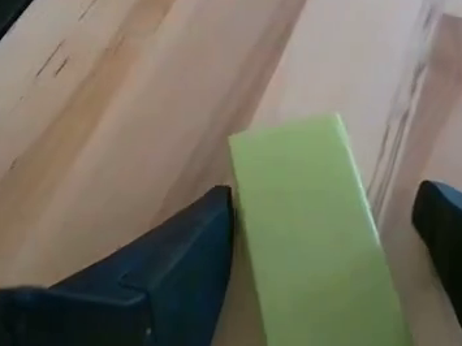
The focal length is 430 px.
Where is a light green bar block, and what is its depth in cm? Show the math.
Position in the image: (314, 236)
Opposite edges: (251, 266), (376, 236)
Apparent size = sqrt((376 - 251)^2 + (266 - 236)^2) = 129 px
Real size: about 2.6 cm
Depth = focal length * real size / apparent size = 430 * 2.6 / 129 = 8.7 cm
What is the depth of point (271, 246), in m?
0.086
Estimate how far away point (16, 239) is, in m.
0.102
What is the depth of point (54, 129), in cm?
11.4
